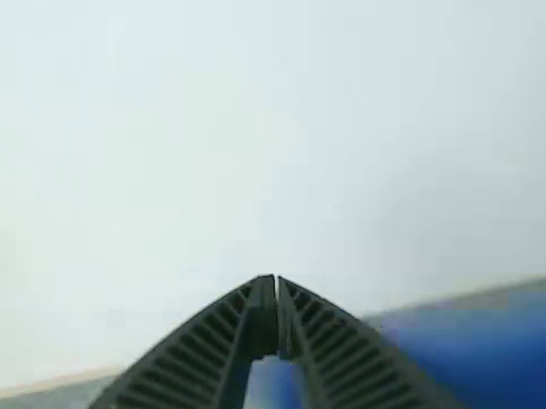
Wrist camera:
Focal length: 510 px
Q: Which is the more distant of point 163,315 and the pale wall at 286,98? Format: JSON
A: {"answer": "point 163,315"}
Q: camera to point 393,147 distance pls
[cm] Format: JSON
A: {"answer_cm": 52.5}
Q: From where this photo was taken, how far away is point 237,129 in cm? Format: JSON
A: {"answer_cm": 50.8}
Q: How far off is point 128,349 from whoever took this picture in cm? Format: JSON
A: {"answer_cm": 61.2}
